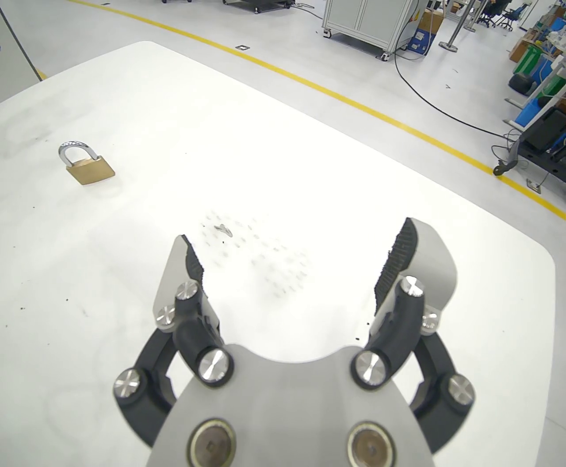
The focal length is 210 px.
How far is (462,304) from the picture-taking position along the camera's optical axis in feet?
0.774

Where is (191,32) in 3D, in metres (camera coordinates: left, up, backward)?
(1.095, 2.148, -2.285)

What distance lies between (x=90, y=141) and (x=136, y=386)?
0.415 m

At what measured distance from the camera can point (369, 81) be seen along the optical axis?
2.076 m

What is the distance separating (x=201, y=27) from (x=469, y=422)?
3.549 m

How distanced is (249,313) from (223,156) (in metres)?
0.232

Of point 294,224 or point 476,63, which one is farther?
point 476,63

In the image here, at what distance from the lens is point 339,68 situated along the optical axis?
2157 mm

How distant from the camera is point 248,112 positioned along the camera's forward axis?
1.286 ft

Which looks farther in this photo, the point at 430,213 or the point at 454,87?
the point at 454,87

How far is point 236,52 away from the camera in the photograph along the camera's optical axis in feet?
6.901

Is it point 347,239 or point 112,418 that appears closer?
point 112,418

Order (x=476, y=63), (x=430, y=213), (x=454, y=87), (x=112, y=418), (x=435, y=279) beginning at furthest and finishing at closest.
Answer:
(x=476, y=63) → (x=454, y=87) → (x=430, y=213) → (x=112, y=418) → (x=435, y=279)

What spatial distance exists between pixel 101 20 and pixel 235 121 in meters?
3.807

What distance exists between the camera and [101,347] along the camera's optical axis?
18.4 cm

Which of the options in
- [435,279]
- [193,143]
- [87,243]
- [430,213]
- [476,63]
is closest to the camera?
[435,279]

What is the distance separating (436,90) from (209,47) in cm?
241.7

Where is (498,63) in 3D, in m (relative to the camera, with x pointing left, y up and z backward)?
(-3.420, 2.559, -3.110)

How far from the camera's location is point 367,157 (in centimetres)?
35.5

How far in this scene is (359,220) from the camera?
0.285 meters

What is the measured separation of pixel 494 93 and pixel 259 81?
9.075ft

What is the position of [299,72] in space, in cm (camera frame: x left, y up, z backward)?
(-12.0, 143.2, -201.0)

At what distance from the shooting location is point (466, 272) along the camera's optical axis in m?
0.258
